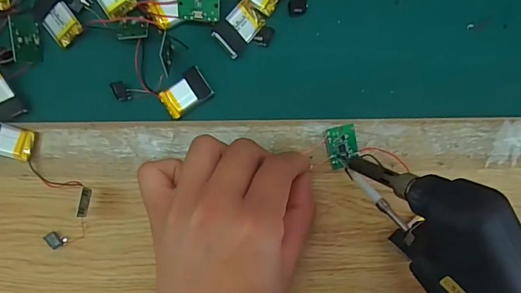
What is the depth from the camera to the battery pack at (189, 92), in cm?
25.1
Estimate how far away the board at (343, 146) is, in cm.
24.7
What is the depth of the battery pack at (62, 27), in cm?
24.8
